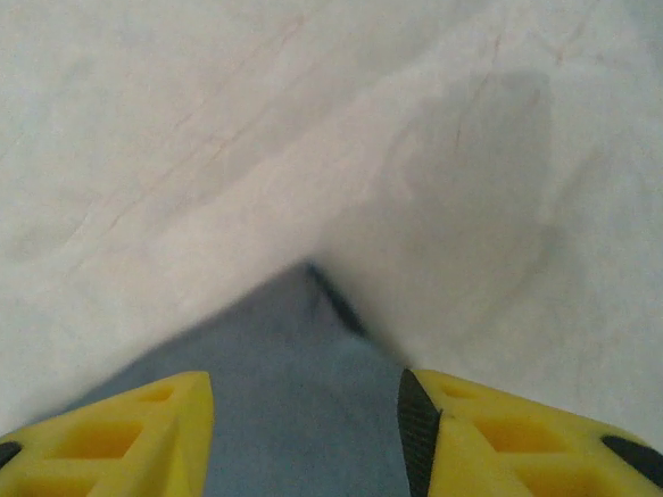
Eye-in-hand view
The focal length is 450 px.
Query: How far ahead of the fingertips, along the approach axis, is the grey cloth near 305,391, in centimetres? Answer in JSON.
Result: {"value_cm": 3.2}
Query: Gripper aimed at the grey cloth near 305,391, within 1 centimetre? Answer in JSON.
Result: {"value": false}
